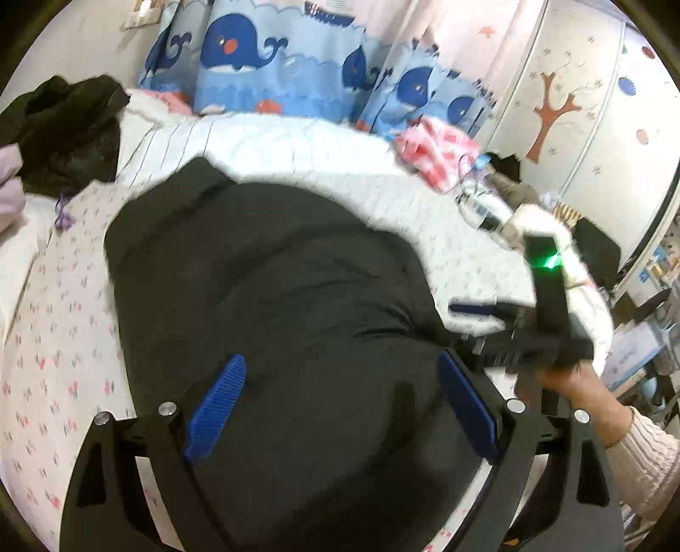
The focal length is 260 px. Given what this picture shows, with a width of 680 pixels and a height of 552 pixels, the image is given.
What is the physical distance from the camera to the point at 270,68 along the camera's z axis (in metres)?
0.659

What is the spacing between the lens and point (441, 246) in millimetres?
512

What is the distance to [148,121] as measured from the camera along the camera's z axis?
471 mm

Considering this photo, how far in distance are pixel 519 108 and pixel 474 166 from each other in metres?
0.897

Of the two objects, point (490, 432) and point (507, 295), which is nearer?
point (490, 432)

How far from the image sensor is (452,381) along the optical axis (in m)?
0.096

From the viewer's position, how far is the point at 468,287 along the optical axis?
44.4cm

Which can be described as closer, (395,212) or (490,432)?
(490,432)

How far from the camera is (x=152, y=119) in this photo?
482 mm

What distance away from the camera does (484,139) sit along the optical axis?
1.331m

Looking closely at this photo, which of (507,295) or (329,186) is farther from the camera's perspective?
(329,186)

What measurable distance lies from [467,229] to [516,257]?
175 millimetres

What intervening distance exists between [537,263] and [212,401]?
0.620 feet

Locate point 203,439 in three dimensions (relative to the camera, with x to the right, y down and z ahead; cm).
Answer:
(-4.4, 5.0, 6.5)

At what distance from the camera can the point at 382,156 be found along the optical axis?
792 millimetres

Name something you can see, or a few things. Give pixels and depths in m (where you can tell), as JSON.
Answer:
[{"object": "plastic bottle", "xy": [480, 200], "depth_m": 0.826}, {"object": "white flowered bed sheet", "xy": [55, 340]}, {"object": "large black padded garment", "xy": [272, 289]}, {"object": "pink-and-white cloth", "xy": [434, 149], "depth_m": 0.790}, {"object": "wardrobe", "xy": [574, 106]}]

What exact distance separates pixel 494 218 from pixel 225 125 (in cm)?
90.7

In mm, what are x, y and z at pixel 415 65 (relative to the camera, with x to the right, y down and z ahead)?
(290, -869, 732)
